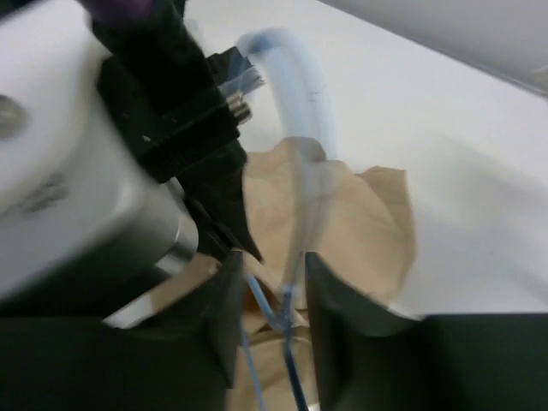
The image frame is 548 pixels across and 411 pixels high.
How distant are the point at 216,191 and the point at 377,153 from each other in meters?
0.360

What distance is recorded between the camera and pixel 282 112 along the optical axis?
1.649ft

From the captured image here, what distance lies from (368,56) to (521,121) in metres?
0.256

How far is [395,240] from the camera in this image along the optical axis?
36.4cm

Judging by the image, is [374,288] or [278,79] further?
[278,79]

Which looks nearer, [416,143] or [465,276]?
[465,276]

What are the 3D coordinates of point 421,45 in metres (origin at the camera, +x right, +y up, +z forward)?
(0.247, 0.286, 0.582)

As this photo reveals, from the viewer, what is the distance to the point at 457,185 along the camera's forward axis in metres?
0.434

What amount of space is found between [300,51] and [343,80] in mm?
101

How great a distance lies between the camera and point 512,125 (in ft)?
1.594

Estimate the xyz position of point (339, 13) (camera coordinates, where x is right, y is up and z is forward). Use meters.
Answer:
(0.112, 0.373, 0.634)

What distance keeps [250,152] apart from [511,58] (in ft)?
1.569

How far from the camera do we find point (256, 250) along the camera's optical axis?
0.655 ft

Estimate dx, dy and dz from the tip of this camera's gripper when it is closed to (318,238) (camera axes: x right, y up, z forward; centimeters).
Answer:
(4.4, -0.9, 21.2)

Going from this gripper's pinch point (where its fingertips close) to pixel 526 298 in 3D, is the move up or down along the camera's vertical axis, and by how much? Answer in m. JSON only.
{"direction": "down", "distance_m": 0.074}

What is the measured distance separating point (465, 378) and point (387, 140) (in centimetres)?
47.7

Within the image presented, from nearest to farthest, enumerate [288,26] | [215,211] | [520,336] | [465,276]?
[520,336], [215,211], [465,276], [288,26]

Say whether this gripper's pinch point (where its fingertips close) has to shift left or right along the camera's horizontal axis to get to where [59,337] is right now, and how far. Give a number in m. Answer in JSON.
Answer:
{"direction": "left", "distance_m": 0.018}

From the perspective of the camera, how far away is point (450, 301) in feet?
1.178

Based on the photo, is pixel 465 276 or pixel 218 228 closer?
pixel 218 228

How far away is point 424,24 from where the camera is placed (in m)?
0.611

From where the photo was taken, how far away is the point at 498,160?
45.4cm

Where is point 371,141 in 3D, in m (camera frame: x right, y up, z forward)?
(0.128, 0.096, 0.473)

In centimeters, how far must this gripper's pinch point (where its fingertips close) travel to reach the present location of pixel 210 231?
3.6

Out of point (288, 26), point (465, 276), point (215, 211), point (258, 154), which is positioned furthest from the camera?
point (288, 26)

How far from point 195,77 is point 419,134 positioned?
0.444 meters

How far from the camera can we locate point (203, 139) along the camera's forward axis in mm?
107
